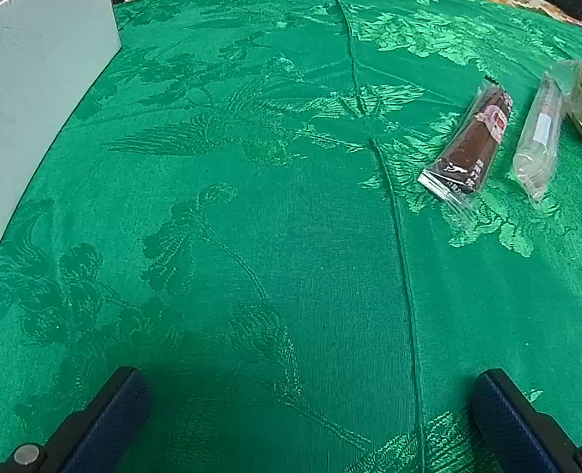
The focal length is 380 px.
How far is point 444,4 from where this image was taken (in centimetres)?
36.3

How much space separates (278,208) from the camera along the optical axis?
6.16 inches

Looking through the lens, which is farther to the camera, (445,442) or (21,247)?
(21,247)

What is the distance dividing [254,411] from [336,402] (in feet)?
0.082

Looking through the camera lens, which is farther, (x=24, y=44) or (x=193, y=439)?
(x=24, y=44)

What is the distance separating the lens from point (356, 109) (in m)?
0.204

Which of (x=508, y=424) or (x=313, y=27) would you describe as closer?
(x=508, y=424)

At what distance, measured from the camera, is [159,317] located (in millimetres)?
126

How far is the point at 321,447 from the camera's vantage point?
97 millimetres

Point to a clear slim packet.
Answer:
(540, 137)

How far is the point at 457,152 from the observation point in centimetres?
15.6

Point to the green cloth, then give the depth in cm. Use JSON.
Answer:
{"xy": [242, 208], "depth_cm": 15.8}

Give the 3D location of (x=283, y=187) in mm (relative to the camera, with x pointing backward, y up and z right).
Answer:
(-165, 21, -3)

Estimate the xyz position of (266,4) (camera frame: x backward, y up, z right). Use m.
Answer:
(-0.348, 0.244, -0.028)

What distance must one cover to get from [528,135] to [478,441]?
0.155 metres

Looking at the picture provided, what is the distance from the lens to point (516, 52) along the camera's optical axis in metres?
0.284

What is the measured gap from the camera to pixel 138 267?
0.140 meters

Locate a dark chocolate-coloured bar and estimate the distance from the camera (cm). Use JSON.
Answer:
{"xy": [474, 140], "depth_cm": 16.1}

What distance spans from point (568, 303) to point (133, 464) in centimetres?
16.7

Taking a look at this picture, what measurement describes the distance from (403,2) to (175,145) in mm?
332
